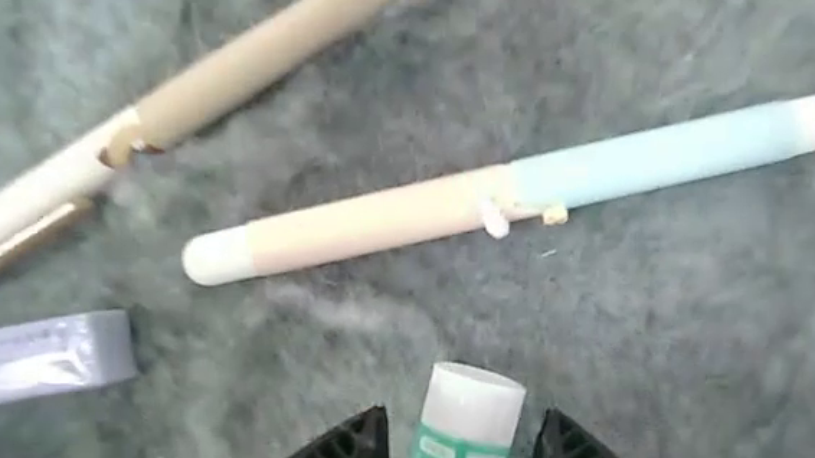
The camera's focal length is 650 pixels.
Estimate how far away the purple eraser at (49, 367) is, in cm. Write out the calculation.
Actual span ≈ 1.6 cm
Opposite edges: (41, 319), (54, 393)
Span in the image = √((54 − 41)² + (393 − 319)²) = 75 px
Distance = focal length × actual span ÷ span in the image = 650 × 1.6 ÷ 75 = 13.9 cm
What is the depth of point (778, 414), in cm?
14.4
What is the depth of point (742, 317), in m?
0.143
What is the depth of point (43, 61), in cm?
14.7
